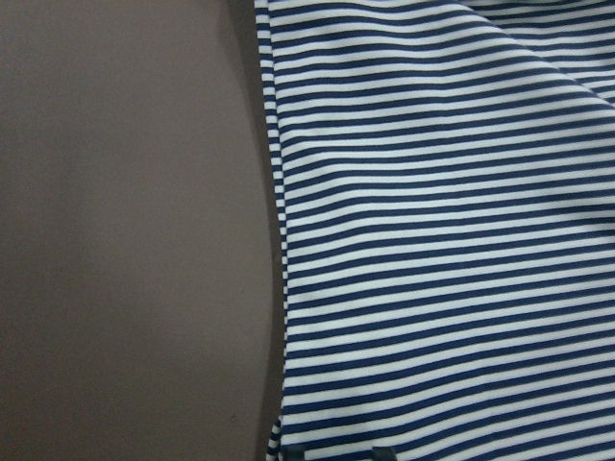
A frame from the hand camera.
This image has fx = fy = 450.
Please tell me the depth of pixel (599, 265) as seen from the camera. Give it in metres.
0.198
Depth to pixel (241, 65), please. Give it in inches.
8.3
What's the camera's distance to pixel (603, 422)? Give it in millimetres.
182
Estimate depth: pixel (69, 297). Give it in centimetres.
18.2
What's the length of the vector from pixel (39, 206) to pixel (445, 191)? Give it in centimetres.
17.6
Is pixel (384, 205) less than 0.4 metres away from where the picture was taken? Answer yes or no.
Yes
